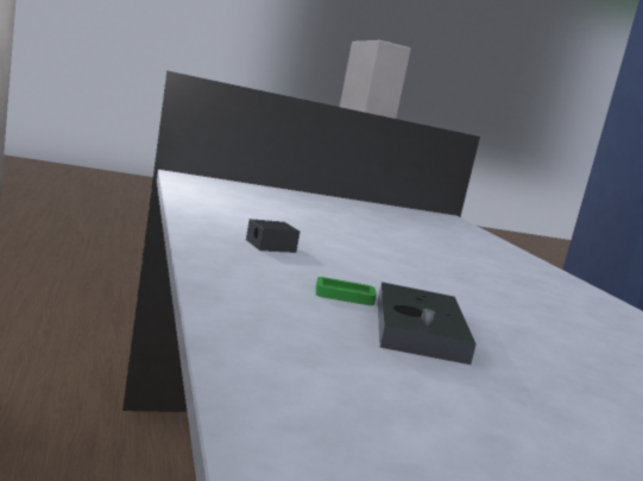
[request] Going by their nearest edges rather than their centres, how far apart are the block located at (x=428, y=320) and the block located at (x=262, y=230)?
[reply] about 225 millimetres
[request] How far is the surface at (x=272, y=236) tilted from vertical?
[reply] about 0°
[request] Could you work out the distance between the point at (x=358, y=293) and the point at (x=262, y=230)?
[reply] about 250 millimetres
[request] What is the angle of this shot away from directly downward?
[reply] about 77°
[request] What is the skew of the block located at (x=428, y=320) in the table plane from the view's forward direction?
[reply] about 2°
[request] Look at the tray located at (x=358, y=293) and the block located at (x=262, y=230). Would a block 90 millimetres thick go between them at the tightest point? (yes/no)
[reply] yes
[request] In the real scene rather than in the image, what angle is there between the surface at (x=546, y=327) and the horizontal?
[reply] about 0°
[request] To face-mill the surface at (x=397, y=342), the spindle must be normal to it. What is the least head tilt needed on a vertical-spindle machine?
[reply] about 90°
